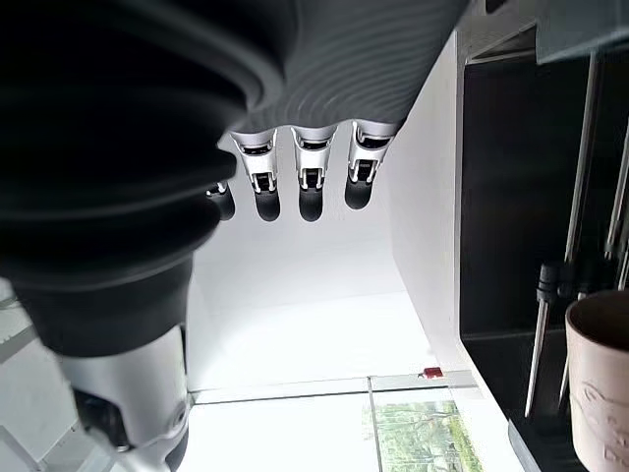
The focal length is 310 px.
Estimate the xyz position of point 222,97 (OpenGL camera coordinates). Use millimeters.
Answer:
(-16, 32, -65)

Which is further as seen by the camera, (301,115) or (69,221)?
(301,115)

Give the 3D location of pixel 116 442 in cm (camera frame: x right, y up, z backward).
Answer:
(-4.0, -4.2, -6.8)

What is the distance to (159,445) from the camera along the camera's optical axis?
7.3 cm

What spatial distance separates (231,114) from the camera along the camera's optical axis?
0.070 metres

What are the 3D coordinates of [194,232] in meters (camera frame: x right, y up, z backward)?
(-0.023, 0.004, -0.067)

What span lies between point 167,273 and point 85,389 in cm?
2.8

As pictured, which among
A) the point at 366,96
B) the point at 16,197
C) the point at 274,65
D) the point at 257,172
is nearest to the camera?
the point at 16,197

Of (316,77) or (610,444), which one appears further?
(610,444)

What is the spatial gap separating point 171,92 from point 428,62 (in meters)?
0.074

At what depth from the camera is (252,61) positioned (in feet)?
0.221

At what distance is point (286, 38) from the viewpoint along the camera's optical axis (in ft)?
0.235

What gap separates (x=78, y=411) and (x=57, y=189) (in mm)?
51

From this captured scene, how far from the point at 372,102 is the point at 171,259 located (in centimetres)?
7.9

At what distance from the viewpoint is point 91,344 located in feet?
0.192

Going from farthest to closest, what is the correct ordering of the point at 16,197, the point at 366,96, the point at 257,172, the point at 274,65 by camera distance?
the point at 257,172 > the point at 366,96 > the point at 274,65 > the point at 16,197

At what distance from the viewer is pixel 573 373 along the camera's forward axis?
224mm

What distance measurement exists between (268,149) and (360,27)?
0.305ft

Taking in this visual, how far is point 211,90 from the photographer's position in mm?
62

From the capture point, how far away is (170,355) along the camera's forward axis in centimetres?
6.8

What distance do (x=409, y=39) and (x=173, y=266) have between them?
0.263 feet

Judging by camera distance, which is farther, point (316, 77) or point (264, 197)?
point (264, 197)

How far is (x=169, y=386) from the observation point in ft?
0.235
